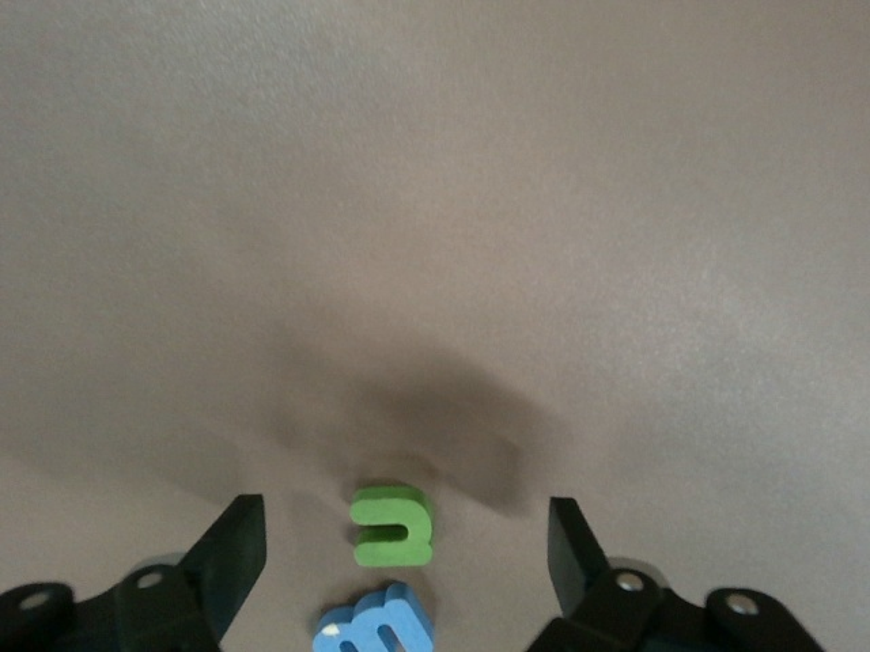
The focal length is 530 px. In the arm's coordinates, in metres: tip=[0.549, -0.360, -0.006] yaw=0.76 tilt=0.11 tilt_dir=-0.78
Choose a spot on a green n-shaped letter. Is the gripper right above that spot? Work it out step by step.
Green n-shaped letter: at (393, 524)
Going straight down, the gripper lands at: (406, 530)
Offset right in the picture ~ -0.004 m
Offset up in the picture ~ 0.001 m
Picture right, in the arm's axes = (cos(yaw), sin(yaw)) = (cos(0.76), sin(0.76)) = (0.725, 0.689)
Picture up, in the arm's axes = (-sin(yaw), cos(yaw)) = (-0.689, 0.725)
Move = offset right * picture right + offset up * picture up = -0.004 * (0.725, 0.689) + 0.001 * (-0.689, 0.725) = (-0.004, -0.002) m
Target = tip + move = (0.549, -0.360) + (-0.004, -0.002) = (0.545, -0.362) m
Distance to move = sqrt((-0.004)**2 + (-0.002)**2) = 0.004 m
Lined up (within 0.02 m)? 0.004 < 0.02, so yes
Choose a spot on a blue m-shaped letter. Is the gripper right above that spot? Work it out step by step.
Blue m-shaped letter: at (374, 629)
Going straight down, the gripper lands at: (406, 530)
Offset right in the picture ~ -0.011 m
Offset up in the picture ~ -0.031 m
Picture right, in the arm's axes = (cos(yaw), sin(yaw)) = (cos(0.76), sin(0.76)) = (0.725, 0.689)
Picture up, in the arm's axes = (-sin(yaw), cos(yaw)) = (-0.689, 0.725)
Move = offset right * picture right + offset up * picture up = -0.011 * (0.725, 0.689) + (-0.031) * (-0.689, 0.725) = (0.013, -0.030) m
Target = tip + move = (0.549, -0.360) + (0.013, -0.030) = (0.562, -0.390) m
Distance to move = sqrt(0.013**2 + (-0.030)**2) = 0.033 m
Lined up (within 0.02 m)? 0.033 >= 0.02, so no
